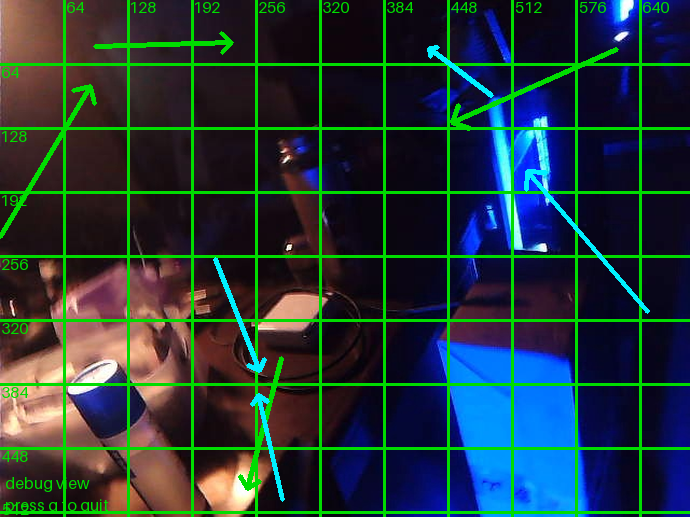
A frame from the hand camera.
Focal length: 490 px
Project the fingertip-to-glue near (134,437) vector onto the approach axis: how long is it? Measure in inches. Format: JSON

{"value_in": 6.6}

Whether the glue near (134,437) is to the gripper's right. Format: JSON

{"value": false}

